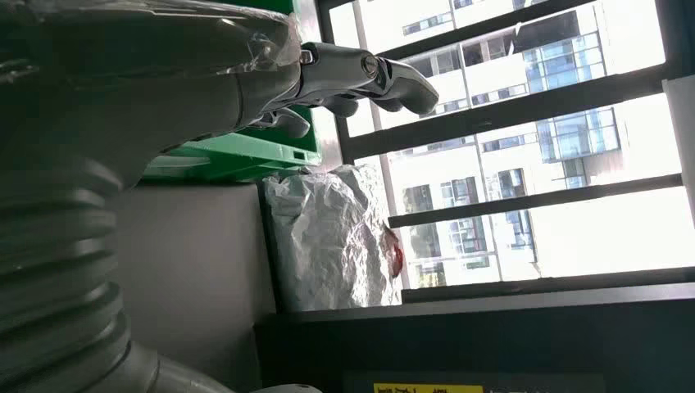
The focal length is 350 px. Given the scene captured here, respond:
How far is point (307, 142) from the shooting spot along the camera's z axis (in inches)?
13.80
